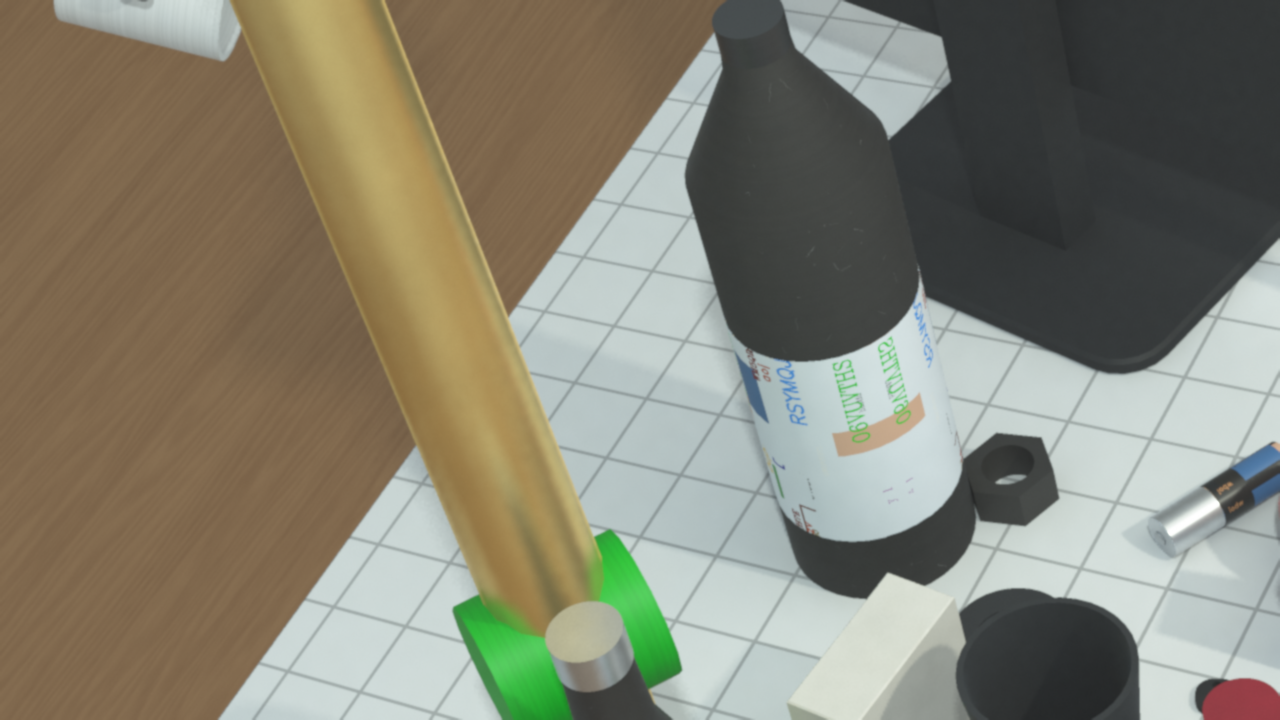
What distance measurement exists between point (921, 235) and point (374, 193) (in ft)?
1.80

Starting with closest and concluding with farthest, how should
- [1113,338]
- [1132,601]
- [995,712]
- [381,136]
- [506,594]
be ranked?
[381,136], [506,594], [995,712], [1132,601], [1113,338]

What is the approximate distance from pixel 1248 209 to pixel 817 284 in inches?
13.39

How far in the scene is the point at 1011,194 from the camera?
1654 mm

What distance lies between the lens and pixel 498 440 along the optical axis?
1.26m

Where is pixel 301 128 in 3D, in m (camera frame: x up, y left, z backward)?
(0.083, 0.121, -1.183)

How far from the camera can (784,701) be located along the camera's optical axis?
1497 millimetres

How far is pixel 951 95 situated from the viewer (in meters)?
1.76

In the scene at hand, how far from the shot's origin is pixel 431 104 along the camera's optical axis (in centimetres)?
326.3

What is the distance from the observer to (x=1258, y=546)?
59.00 inches

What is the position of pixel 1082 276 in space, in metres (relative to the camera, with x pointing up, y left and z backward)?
(0.041, -0.218, -1.637)

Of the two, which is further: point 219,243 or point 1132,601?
point 219,243

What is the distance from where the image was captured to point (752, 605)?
154.4 cm

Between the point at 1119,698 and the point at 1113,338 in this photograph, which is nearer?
the point at 1119,698

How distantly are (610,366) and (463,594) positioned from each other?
159mm

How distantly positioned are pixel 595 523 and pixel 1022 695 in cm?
28.4

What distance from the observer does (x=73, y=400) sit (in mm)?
3066

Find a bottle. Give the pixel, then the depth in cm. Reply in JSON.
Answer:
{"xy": [826, 313], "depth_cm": 140.6}
